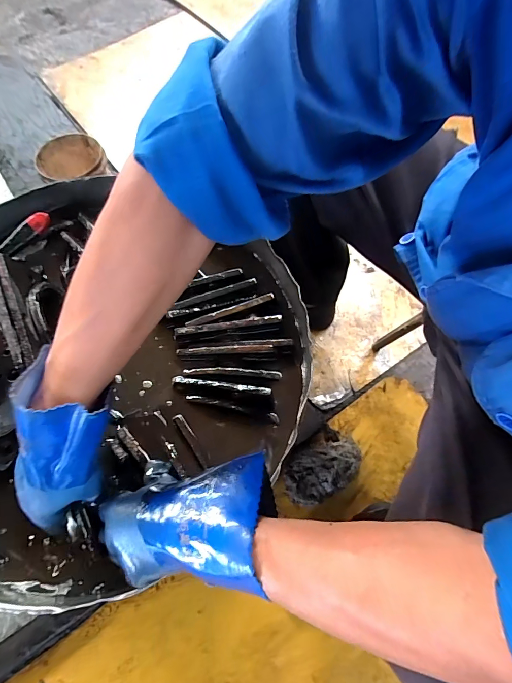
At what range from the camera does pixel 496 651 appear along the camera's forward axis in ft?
0.649

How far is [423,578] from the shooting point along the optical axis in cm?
23.0

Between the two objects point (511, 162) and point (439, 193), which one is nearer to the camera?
point (511, 162)

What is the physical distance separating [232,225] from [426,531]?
0.265m

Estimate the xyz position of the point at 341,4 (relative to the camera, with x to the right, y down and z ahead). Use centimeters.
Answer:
(3.8, -15.7, 18.6)

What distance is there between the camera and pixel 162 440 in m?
0.448

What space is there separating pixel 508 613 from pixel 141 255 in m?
0.313

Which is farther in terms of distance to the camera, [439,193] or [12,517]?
[439,193]

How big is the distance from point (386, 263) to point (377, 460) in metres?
0.444

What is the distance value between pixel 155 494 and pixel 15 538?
0.217m

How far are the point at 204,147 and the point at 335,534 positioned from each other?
0.285 m

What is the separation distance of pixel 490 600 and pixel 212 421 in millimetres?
327

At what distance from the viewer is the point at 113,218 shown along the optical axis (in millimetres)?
252

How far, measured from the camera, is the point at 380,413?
2.843 ft

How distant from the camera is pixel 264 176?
0.243 metres

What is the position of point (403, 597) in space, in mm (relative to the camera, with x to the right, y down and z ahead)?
(93, 167, 228)

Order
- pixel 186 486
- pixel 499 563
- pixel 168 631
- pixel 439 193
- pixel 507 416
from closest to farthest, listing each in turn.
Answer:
pixel 499 563 < pixel 507 416 < pixel 186 486 < pixel 439 193 < pixel 168 631

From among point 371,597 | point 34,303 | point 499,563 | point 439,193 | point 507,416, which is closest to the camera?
point 499,563

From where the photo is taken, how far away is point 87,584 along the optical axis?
1.197 feet

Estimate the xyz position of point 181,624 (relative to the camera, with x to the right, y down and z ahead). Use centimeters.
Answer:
(-15.2, 56.7, 65.5)

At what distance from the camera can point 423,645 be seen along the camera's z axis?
216mm

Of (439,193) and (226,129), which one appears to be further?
(439,193)

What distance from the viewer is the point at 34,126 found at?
1268 millimetres
